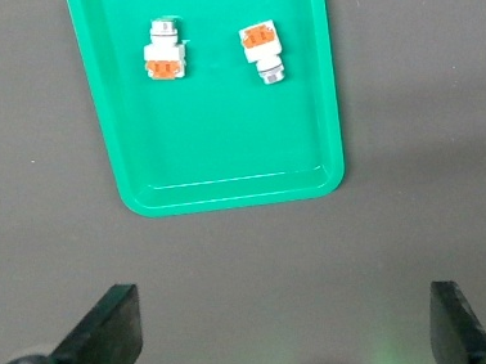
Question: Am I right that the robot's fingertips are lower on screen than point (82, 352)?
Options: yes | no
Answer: no

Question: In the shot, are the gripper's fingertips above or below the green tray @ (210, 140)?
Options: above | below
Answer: below

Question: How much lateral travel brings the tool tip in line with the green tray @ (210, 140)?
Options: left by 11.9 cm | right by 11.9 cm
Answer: left by 11.9 cm

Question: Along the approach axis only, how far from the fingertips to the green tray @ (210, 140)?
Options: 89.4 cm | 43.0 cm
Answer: 43.0 cm

